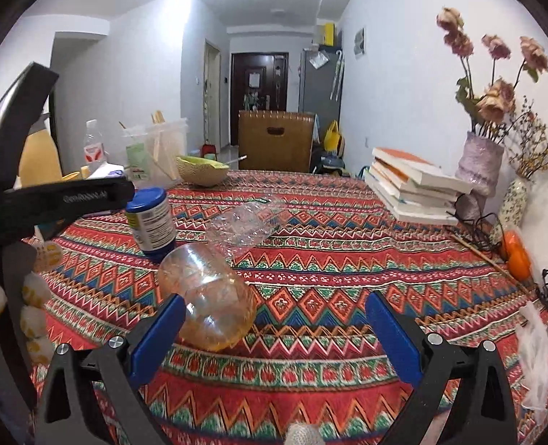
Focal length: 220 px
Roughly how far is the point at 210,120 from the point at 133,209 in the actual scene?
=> About 386 cm.
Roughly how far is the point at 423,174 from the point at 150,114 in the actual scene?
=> About 297 cm.
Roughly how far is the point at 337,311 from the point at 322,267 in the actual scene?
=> About 8 cm.
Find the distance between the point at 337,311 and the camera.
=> About 23 cm.
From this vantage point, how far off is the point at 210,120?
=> About 352 cm.
